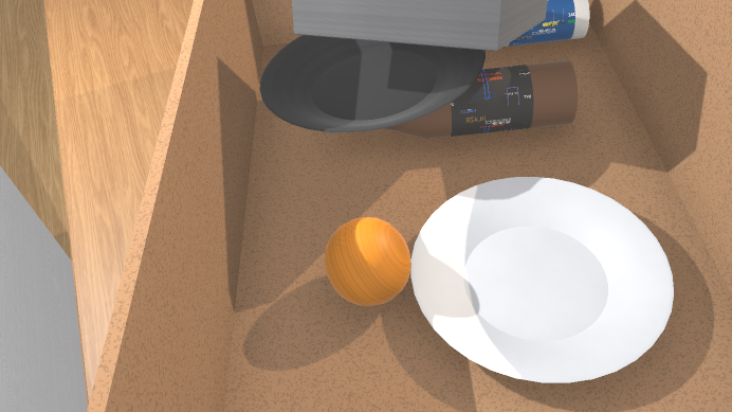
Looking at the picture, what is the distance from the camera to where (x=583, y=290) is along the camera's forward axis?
1.564 feet

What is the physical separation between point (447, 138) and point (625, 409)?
0.300 m

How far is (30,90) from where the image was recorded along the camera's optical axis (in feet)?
6.778

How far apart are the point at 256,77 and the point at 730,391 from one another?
533 millimetres

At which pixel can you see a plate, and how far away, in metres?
(542,280), 0.487 metres

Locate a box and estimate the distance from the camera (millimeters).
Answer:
[422,2], 469 millimeters

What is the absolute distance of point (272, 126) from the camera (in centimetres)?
65.2

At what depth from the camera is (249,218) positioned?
1.859 ft

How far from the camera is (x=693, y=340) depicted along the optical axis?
44.5cm

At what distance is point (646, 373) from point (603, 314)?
5.1 centimetres

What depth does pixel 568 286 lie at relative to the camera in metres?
0.481

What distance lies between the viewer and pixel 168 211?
37.4 cm

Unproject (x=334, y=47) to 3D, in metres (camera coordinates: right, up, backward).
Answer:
(-0.032, 0.161, -0.635)

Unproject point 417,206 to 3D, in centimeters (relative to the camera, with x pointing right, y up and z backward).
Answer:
(4.6, 0.0, -55.8)

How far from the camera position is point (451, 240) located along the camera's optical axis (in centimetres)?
51.2

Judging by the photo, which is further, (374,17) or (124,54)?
(124,54)

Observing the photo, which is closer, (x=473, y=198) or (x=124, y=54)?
(x=473, y=198)

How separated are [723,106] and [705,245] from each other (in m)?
0.113
